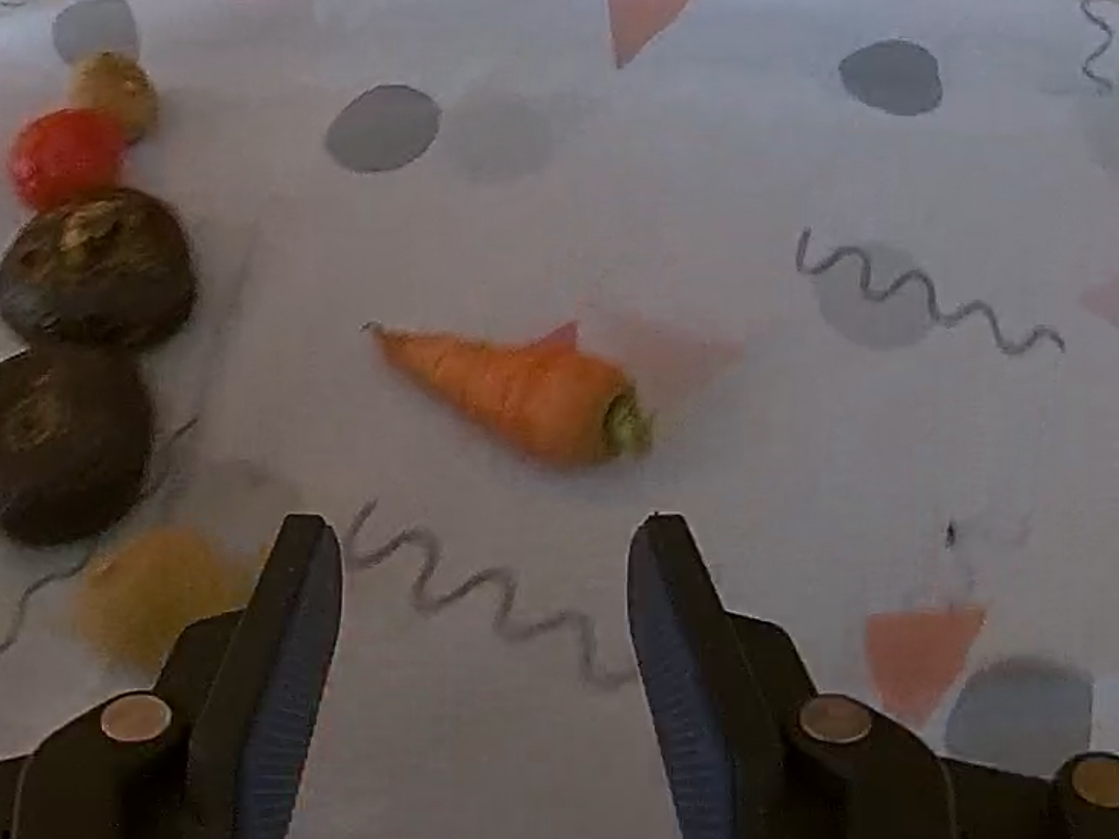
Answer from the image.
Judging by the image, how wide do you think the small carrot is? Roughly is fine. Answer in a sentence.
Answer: To grasp the small carrot, the gripper must open about 2 cm.
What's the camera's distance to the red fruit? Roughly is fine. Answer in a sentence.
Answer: From the look of it, the red fruit is 22 cm from the camera.
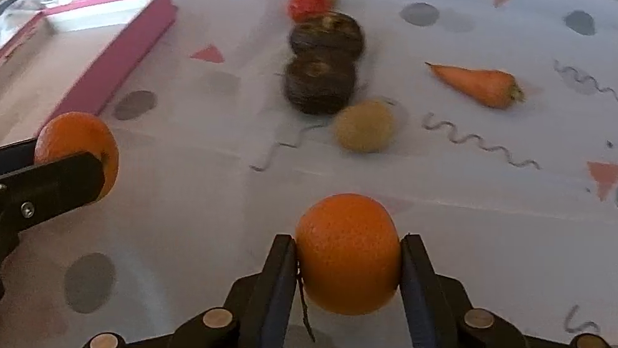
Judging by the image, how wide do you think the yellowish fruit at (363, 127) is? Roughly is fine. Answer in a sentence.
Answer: To grasp the yellowish fruit at (363, 127), the gripper must open about 3 cm.
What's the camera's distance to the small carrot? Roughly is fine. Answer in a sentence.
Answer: From the look of it, the small carrot is 20 cm from the camera.
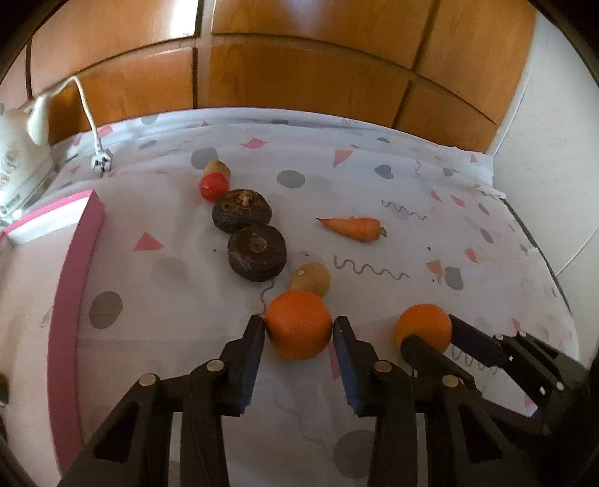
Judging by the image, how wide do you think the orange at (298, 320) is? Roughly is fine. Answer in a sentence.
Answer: To grasp the orange at (298, 320), the gripper must open about 3 cm.
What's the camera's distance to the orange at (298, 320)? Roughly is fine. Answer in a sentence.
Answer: From the look of it, the orange at (298, 320) is 11 cm from the camera.
